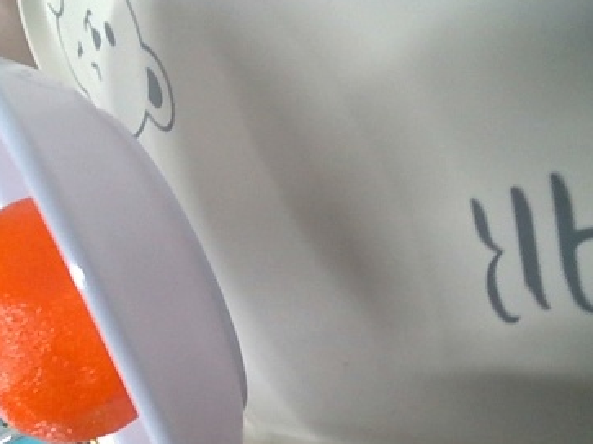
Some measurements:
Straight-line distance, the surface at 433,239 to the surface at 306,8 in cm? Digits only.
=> 6.6
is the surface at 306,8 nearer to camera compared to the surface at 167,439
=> no
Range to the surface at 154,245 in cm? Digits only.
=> 13.0
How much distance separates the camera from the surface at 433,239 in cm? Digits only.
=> 15.8
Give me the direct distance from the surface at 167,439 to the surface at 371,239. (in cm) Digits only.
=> 8.8
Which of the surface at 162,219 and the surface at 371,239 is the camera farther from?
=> surface at 371,239
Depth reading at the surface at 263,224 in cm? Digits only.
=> 23.1
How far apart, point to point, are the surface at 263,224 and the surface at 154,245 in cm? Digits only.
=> 10.2
